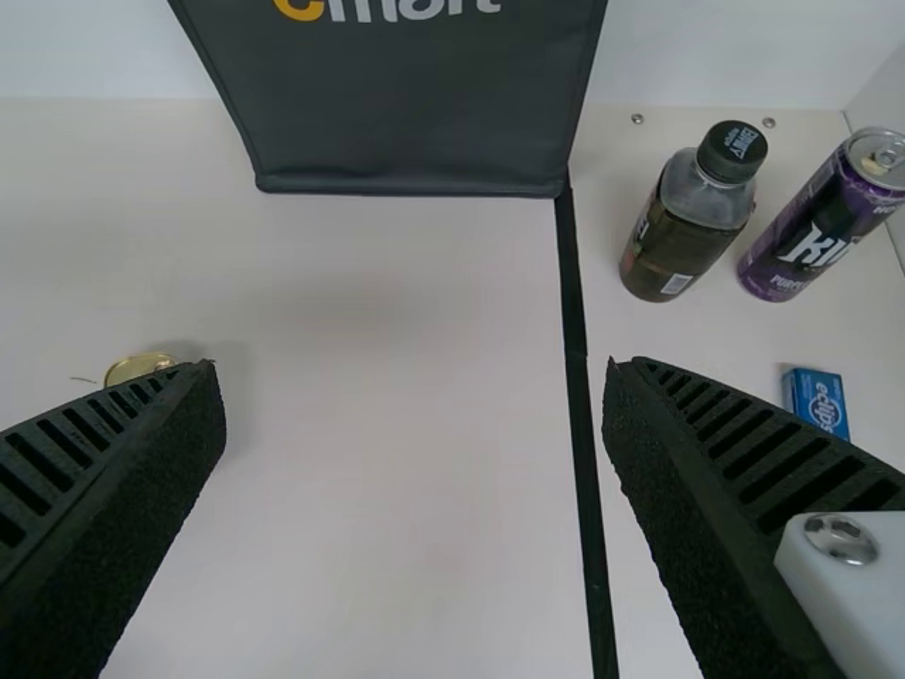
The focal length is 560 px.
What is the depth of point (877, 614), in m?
0.05
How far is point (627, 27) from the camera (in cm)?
51.5
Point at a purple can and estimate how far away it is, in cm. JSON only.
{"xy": [856, 190], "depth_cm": 37.3}
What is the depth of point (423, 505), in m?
0.42
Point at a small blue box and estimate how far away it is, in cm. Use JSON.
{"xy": [812, 392], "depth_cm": 43.9}
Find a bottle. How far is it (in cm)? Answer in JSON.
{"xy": [699, 205], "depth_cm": 38.2}
